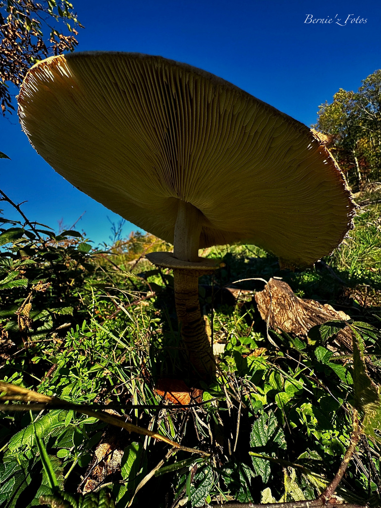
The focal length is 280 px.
The distance from the camera to the spot at pixel 307,410 is 0.149 m.
Looking at the large mushroom cap and the cut log, the one further back is the cut log.
In this image, the depth of the spot at pixel 294,310 is roughly 0.233 m.
In this image, the depth of the mushroom stem at 190,289 is roughly 0.205 m.
